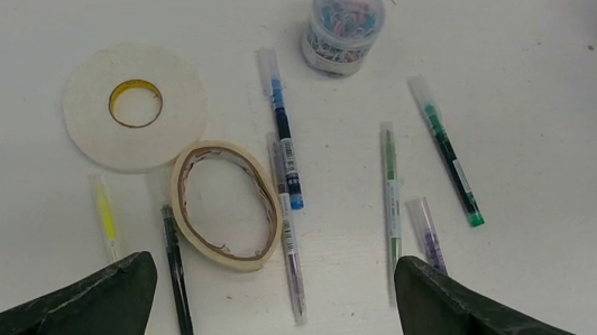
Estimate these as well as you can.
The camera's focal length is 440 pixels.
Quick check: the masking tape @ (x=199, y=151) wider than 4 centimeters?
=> yes
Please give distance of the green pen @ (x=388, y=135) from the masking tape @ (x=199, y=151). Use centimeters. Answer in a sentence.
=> The vector from the green pen @ (x=388, y=135) to the masking tape @ (x=199, y=151) has a length of 15.7 centimeters.
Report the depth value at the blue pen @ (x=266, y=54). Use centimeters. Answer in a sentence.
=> The camera's distance to the blue pen @ (x=266, y=54) comes out to 37.8 centimeters.
